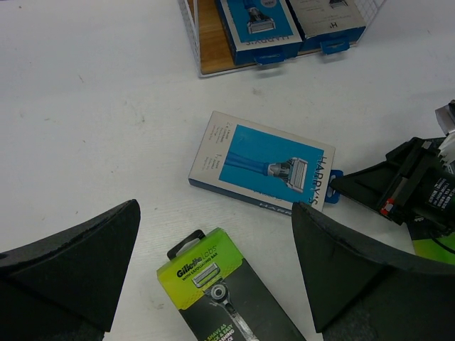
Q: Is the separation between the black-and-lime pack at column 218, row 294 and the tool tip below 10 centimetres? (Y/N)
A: N.
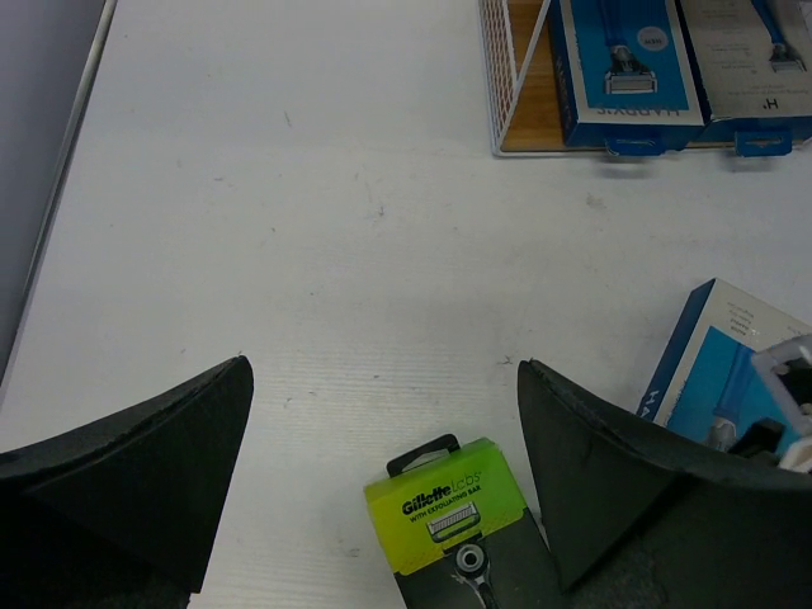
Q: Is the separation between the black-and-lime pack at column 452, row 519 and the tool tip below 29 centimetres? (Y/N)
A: Y.
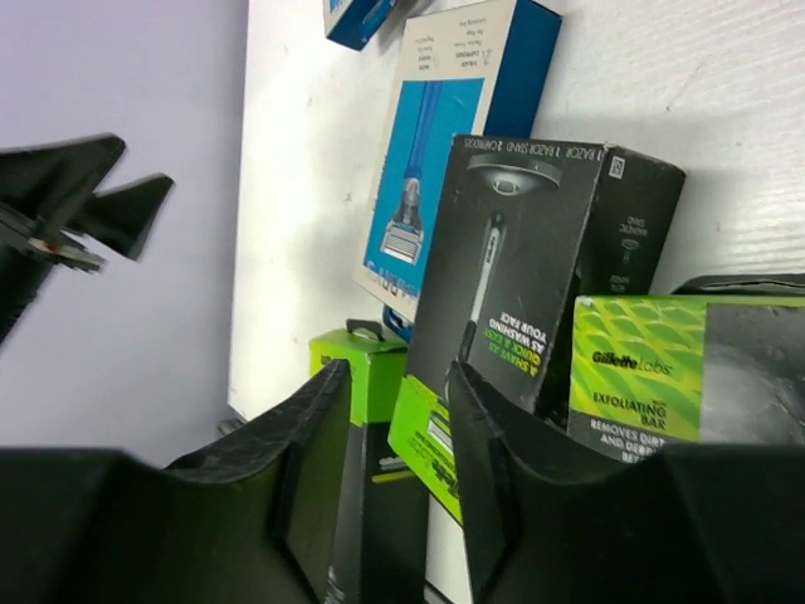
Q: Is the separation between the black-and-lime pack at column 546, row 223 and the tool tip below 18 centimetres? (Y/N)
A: Y.
